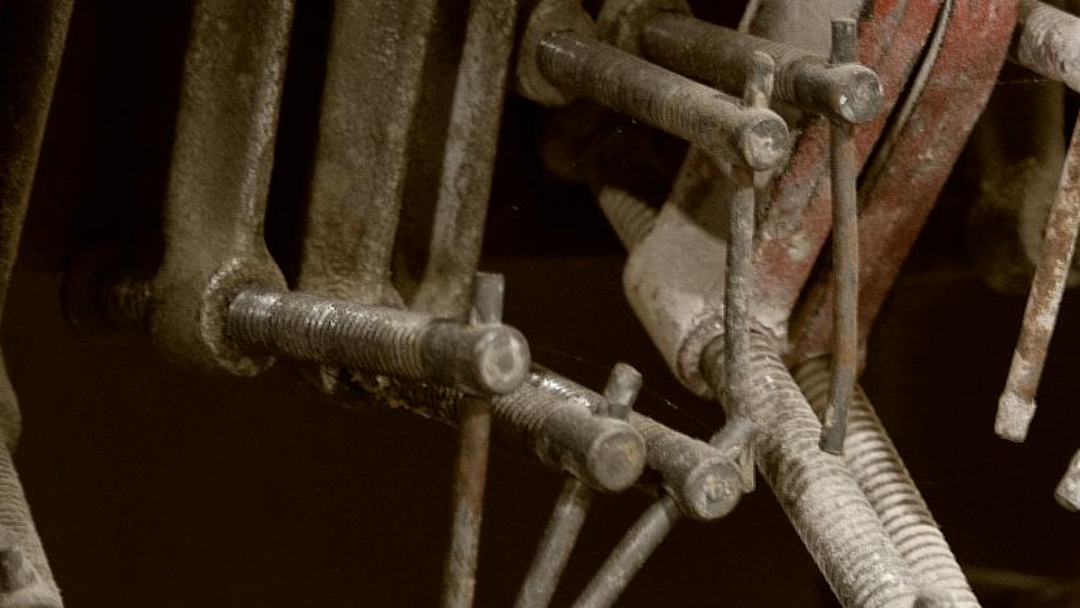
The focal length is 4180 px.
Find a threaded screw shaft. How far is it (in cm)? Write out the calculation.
Position in the image: (379, 340)
Endpoints: (225, 311), (528, 367)
Span in pixels = √((528 - 225)² + (367 - 311)²) = 308 px
True span ≈ 5.4 cm
Depth = focal length · true span / span in pixels = 4180 · 5.4 / 308 = 73.3 cm
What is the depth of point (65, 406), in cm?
99.8
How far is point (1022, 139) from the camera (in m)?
0.86
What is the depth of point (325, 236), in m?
0.79
